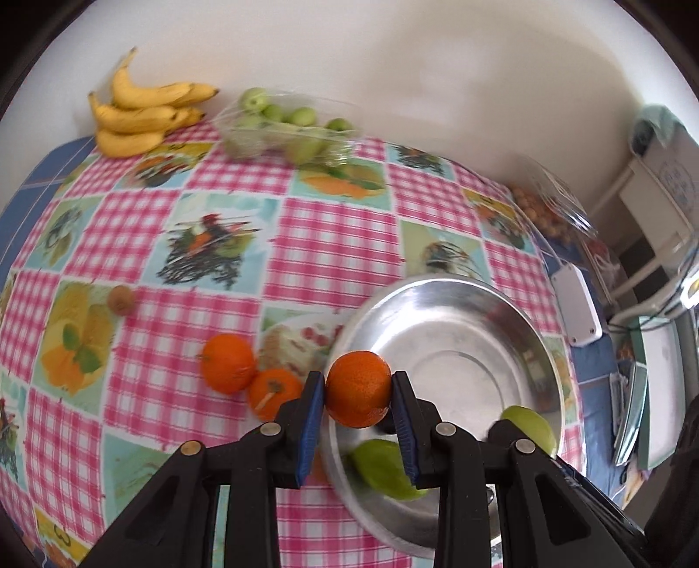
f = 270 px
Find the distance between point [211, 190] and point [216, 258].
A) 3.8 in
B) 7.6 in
A)
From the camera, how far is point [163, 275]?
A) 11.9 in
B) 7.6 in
B)
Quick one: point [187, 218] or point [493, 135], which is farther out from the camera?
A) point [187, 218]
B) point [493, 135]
B)
